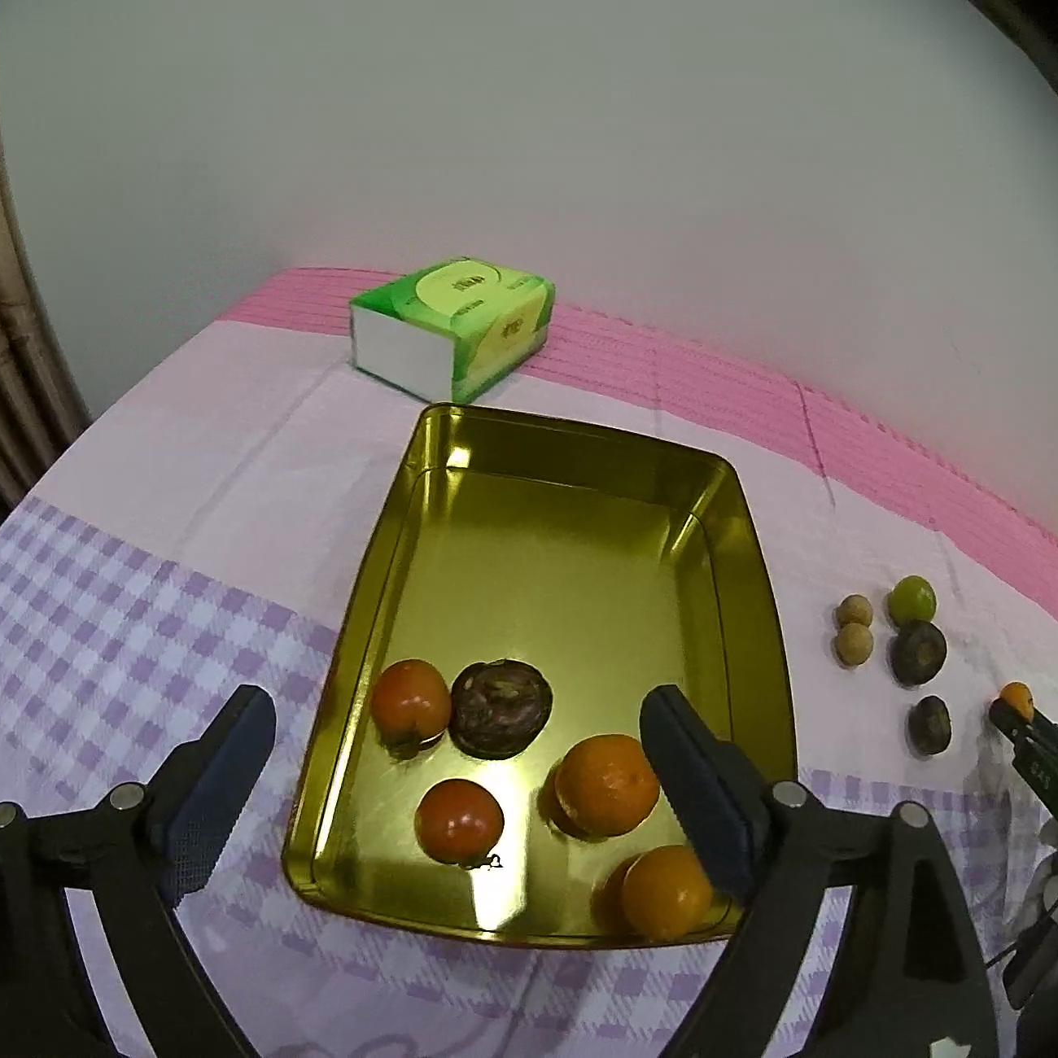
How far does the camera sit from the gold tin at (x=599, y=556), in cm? Close to 25.7 cm.
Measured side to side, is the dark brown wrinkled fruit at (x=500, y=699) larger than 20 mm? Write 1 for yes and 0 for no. 1
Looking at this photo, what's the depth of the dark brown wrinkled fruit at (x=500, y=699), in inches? It's about 7.2 in away.
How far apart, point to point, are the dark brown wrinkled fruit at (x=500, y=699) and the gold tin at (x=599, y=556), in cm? My estimate is 10.8 cm.
